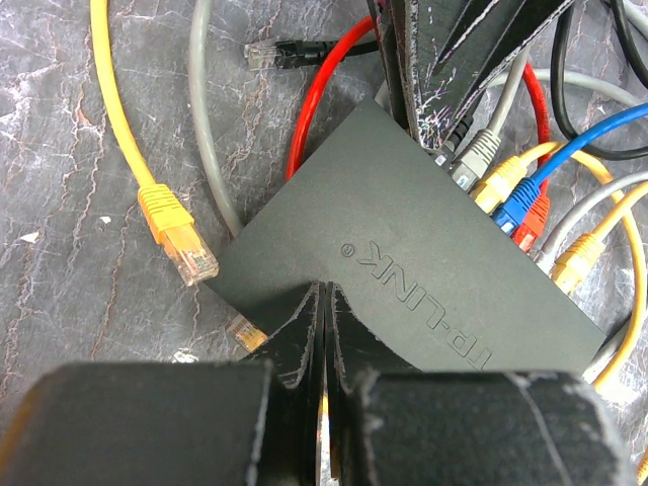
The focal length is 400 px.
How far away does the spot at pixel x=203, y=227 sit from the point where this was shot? approx. 17.8 centimeters
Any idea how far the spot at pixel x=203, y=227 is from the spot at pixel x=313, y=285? approx. 6.3 centimeters
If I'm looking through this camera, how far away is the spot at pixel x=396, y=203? approx. 16.2 centimeters
